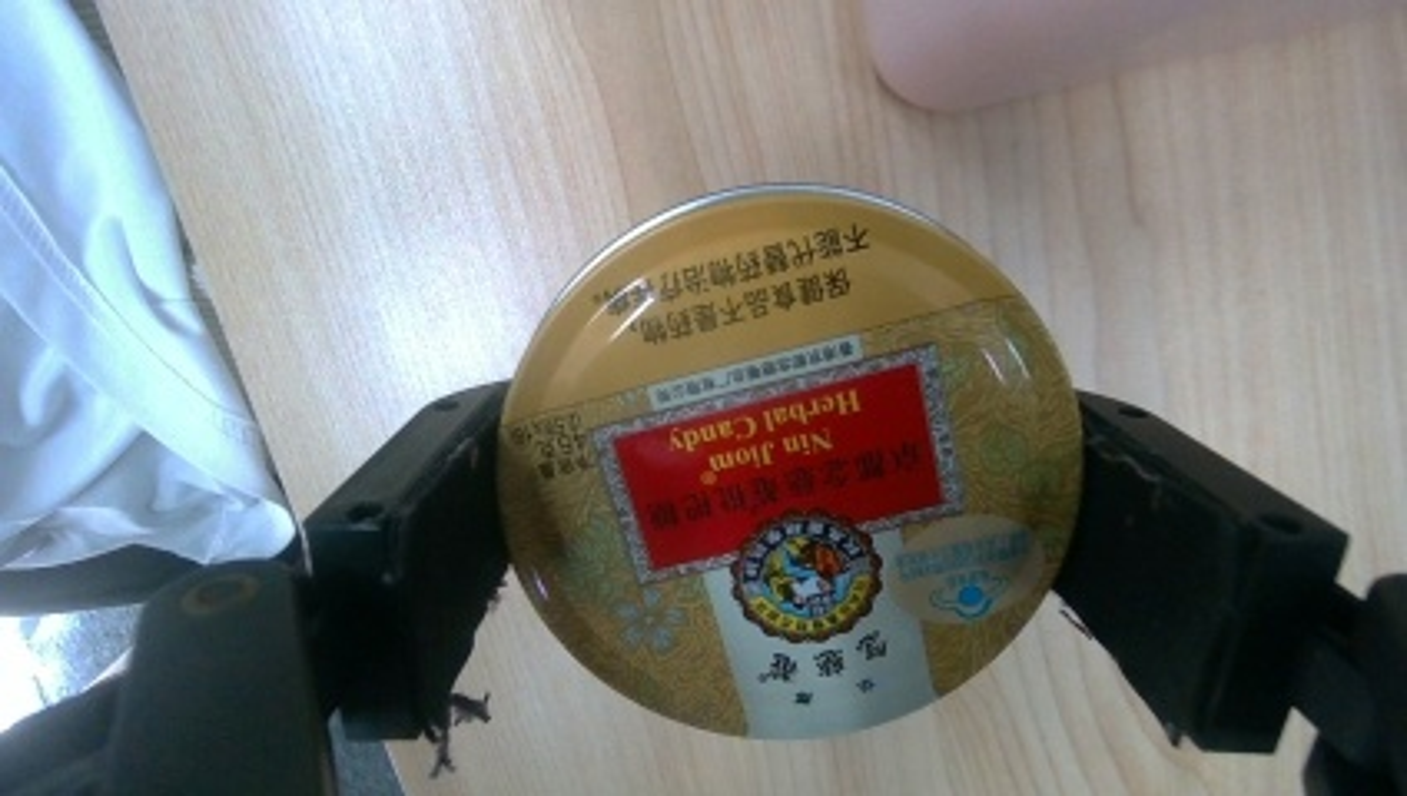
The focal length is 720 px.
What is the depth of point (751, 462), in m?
0.081
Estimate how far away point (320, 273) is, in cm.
19.7
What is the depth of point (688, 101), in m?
0.193
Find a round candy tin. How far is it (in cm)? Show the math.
Pixel: (788, 446)
Edges: (535, 337), (1043, 590)
Apparent size = √((1043 - 535)² + (590 - 337)²) = 568 px
True size ≈ 6.7 cm
Depth = focal length × true size / apparent size = 720 × 6.7 / 568 = 8.5 cm
